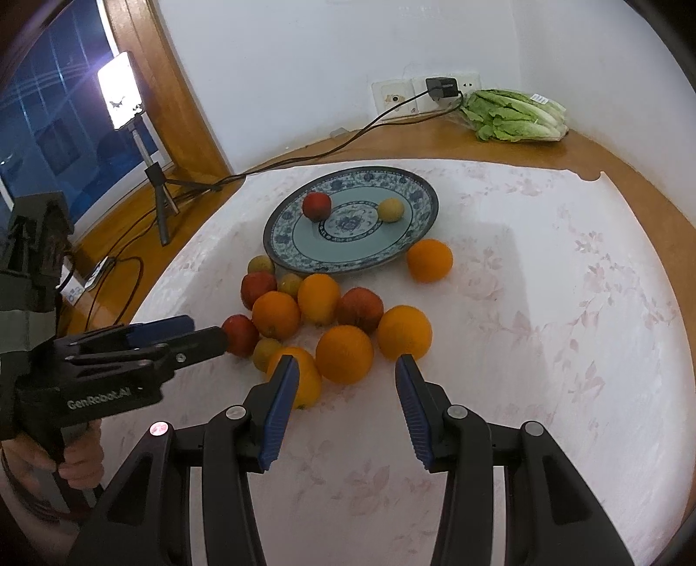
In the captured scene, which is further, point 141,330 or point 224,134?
point 224,134

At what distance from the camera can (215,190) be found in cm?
46.3

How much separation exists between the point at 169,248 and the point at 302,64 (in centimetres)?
41.1

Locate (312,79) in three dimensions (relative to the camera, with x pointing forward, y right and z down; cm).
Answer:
(39.0, -6.8, -40.5)

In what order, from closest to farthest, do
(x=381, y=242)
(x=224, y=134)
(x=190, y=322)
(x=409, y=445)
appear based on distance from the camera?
(x=409, y=445), (x=190, y=322), (x=381, y=242), (x=224, y=134)

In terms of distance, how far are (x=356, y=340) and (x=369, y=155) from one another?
337mm

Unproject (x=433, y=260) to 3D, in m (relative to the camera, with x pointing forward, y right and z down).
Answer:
(0.181, 0.059, -0.023)

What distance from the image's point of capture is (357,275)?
0.722 feet

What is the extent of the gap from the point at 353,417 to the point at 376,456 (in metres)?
0.028

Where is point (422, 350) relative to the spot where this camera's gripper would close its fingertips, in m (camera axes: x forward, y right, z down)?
(0.017, 0.040, -0.004)

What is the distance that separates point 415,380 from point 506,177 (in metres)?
0.288

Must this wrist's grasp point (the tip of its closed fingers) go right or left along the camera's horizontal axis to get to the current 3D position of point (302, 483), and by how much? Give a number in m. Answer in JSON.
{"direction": "left", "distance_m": 0.029}

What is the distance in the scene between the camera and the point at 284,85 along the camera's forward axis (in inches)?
15.22

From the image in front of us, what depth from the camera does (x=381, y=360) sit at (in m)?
0.169

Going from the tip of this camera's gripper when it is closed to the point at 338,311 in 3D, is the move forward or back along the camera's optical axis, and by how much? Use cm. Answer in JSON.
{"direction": "forward", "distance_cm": 5.1}

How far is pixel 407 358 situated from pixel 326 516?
104 millimetres

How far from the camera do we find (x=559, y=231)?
192 millimetres

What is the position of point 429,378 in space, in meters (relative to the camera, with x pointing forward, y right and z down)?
(0.154, 0.049, 0.052)

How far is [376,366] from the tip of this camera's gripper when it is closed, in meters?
0.043

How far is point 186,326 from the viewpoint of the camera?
18.2 cm

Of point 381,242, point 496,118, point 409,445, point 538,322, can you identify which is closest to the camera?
point 409,445

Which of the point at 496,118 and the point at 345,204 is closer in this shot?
the point at 345,204

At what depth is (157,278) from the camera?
0.324 metres

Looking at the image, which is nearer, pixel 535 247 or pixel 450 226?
pixel 535 247

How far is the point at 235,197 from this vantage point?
0.392 meters

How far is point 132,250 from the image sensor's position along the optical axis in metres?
0.445

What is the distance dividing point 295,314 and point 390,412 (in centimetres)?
9.1
